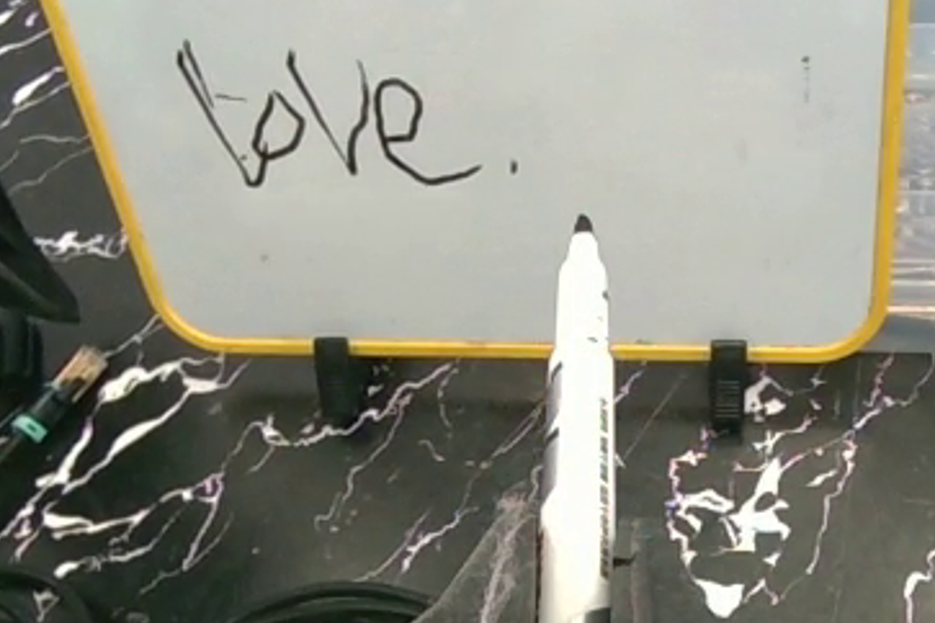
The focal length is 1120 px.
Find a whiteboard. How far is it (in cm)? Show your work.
Position in the image: (457, 11)
Edge pixels: (70, 70), (897, 70)
Span in the image = 897 − 70 = 827 px
Physical span ≈ 27.3 cm
Distance = focal length × physical span / span in the image = 1120 × 27.3 / 827 = 37.0 cm
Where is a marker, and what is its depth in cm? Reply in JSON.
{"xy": [578, 572], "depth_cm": 13.2}
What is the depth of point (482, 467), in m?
0.419
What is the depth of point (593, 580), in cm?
13.2
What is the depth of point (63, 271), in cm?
50.2
